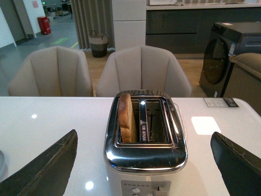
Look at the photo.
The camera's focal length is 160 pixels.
**you're the gripper. is the toaster at <145, 151> less than 0.09 metres from your fingertips? Return a boolean.**
False

**Is the target, the bread at <127, 118>, left or right of where the fingers are?**
Left!

**camera to the bread at <127, 118> distance pls
(Unit: metres)**
0.298 metres or so.

